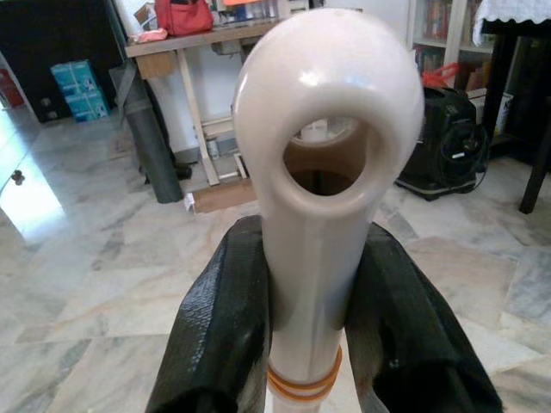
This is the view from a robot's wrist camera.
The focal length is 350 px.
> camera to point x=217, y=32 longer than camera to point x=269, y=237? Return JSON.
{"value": true}
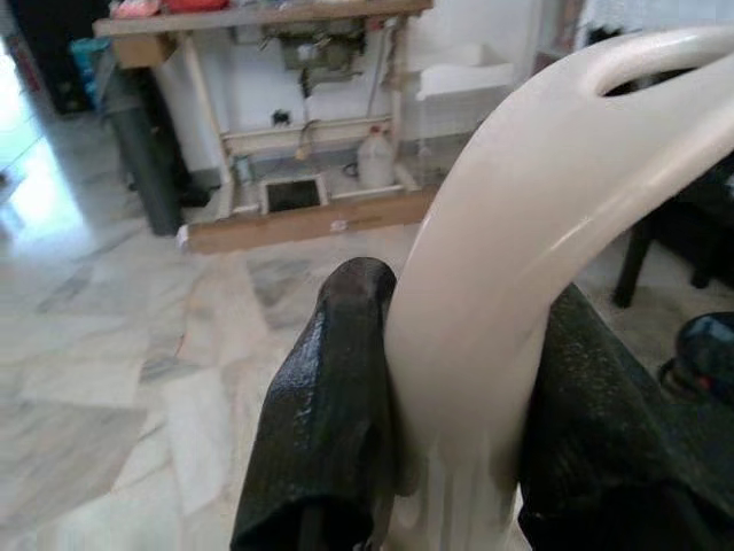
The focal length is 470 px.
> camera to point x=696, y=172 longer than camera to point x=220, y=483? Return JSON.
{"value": false}
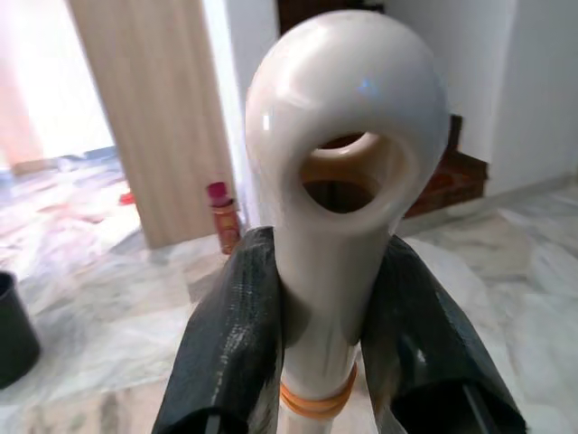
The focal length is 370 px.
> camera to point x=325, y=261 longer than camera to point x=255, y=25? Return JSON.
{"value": false}
